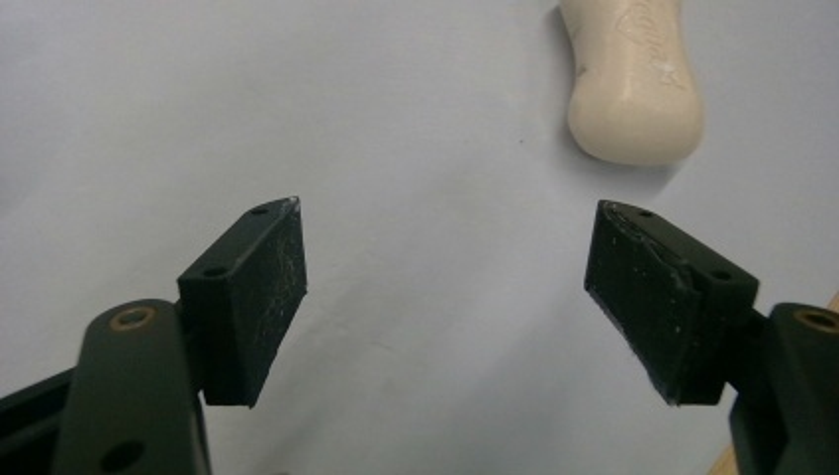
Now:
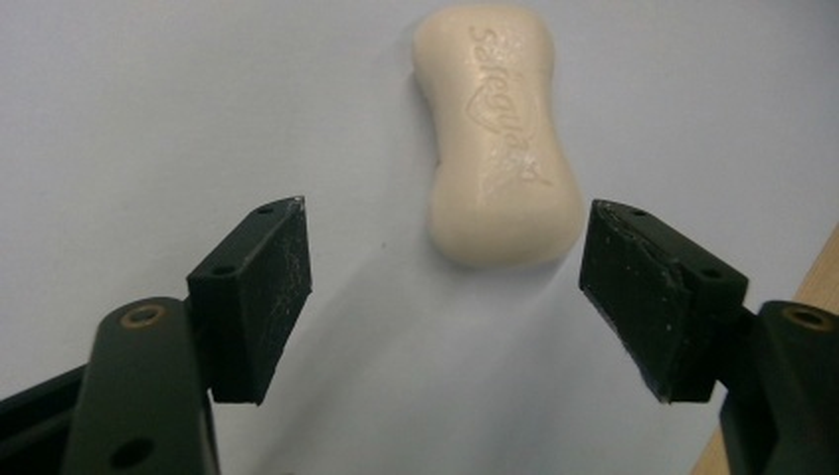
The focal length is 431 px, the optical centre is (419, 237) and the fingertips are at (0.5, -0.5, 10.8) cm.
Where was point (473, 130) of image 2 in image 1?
[622, 41]
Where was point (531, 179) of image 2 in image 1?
[668, 83]
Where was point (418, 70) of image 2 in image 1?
[564, 2]
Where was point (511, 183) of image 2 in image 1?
[653, 83]
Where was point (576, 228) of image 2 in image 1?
[700, 132]
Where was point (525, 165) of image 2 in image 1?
[664, 72]
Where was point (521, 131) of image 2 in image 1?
[661, 46]
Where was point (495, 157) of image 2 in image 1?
[639, 62]
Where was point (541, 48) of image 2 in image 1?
out of view
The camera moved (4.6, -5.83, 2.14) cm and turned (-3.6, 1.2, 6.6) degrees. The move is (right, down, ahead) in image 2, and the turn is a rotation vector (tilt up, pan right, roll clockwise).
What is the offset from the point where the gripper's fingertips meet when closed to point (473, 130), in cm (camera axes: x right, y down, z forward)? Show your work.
In image 1: (622, 41)
Lens distortion: small
Corrected for the turn = (622, 41) rotated by (3.6, -1.2, -6.6) degrees = (592, -13)
Disparity in y = -13 - 130 = -143 px
Pixels from centre = -13 - 237 = -250 px
Depth = (focal length × move down - pixels from centre × move ahead) / disparity = (431 × (-5.83) - (-250) × 2.14) / (-143) = (-2512.73 - (-535)) / (-143) = -1977.73 / (-143) = 13.8 cm
Right of the camera = (x - centre x) × depth / focal length = (473 - 419) × 13.8 / 431 = 1.7 cm
Down from the camera = (y - centre y) × depth / focal length = (130 - 237) × 13.8 / 431 = -3.4 cm
From the fingertips = (right, down, depth) - fingertips = (1.7, -3.4, 13.8) - (0.5, -0.5, 10.8) = (1.2, -2.9, 3.0) cm
Between the fingers? no
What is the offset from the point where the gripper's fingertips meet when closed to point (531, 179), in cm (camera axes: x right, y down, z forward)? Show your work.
In image 1: (668, 83)
Lens distortion: small
Corrected for the turn = (668, 83) rotated by (3.6, -1.2, -6.6) degrees = (641, 26)
Disparity in y = 26 - 179 = -153 px
Pixels from centre = 26 - 237 = -211 px
Depth = (focal length × move down - pixels from centre × move ahead) / disparity = (431 × (-5.83) - (-211) × 2.14) / (-153) = (-2512.73 - (-451.54)) / (-153) = -2061.19 / (-153) = 13.5 cm
Right of the camera = (x - centre x) × depth / focal length = (531 - 419) × 13.5 / 431 = 3.5 cm
Down from the camera = (y - centre y) × depth / focal length = (179 - 237) × 13.5 / 431 = -1.8 cm
From the fingertips = (right, down, depth) - fingertips = (3.5, -1.8, 13.5) - (0.5, -0.5, 10.8) = (3.0, -1.3, 2.7) cm
Between the fingers? no
